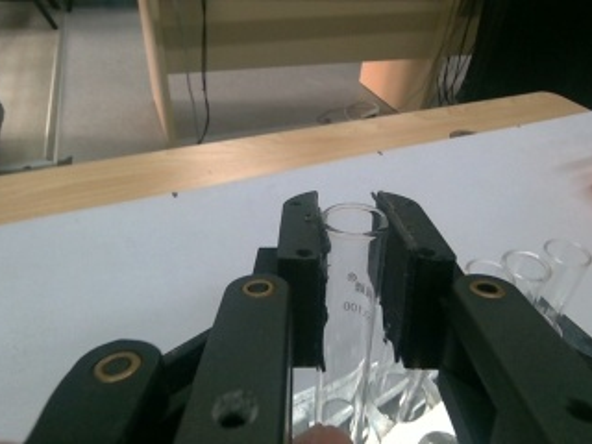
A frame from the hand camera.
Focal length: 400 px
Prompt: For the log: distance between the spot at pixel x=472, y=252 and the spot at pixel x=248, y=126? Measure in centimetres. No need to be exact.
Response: That's roughly 160cm.

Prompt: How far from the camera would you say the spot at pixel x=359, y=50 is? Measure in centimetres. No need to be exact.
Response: The depth is 161cm.

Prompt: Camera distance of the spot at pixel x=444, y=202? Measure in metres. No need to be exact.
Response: Maybe 0.34m.

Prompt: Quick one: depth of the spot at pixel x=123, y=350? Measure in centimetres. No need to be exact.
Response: It's 6cm away.

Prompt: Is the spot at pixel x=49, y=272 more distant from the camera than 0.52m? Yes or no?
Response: no

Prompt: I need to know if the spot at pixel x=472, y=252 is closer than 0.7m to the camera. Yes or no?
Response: yes

